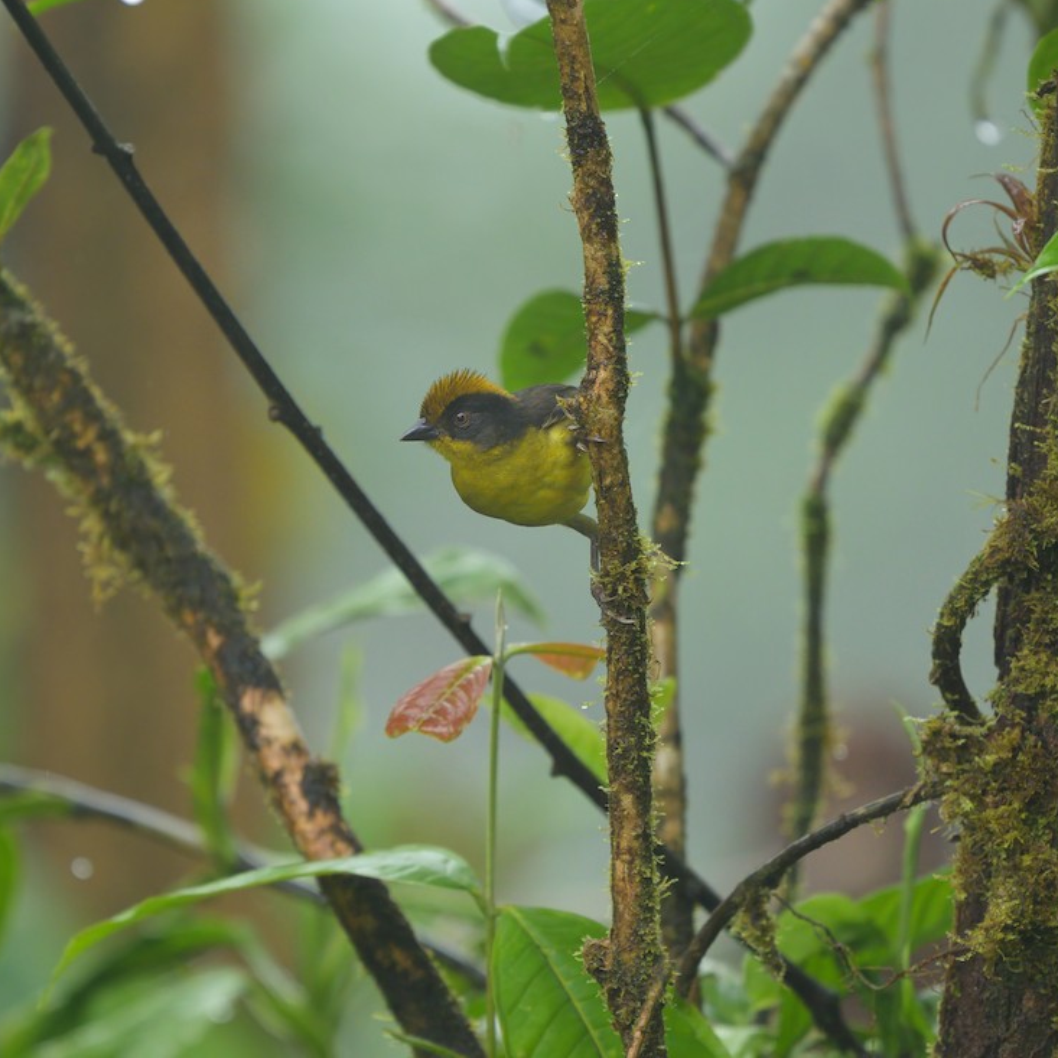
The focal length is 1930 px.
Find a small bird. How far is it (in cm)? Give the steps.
Pixel: (508, 449)
Endpoints: (429, 388), (595, 521)
Size in the image = √((595 − 429)² + (521 − 388)²) = 213 px
True size ≈ 7.1 cm
Depth = focal length × true size ÷ size in the image = 1930 × 7.1 ÷ 213 = 64.3 cm
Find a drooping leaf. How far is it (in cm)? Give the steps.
Pixel: (248, 881)
Endpoints: (68, 943), (456, 856)
Size in the image = √((456 − 68)² + (943 − 856)²) = 398 px
True size ≈ 12.7 cm
Depth = focal length × true size ÷ size in the image = 1930 × 12.7 ÷ 398 = 61.6 cm
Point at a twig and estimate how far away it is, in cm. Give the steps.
Pixel: (780, 868)
Endpoints: (674, 967), (921, 785)
Size in the image = √((921 − 674)² + (967 − 785)²) = 307 px
True size ≈ 9.5 cm
Depth = focal length × true size ÷ size in the image = 1930 × 9.5 ÷ 307 = 59.7 cm
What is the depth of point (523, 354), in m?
0.771
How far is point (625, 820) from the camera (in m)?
0.559
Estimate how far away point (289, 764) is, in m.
0.743
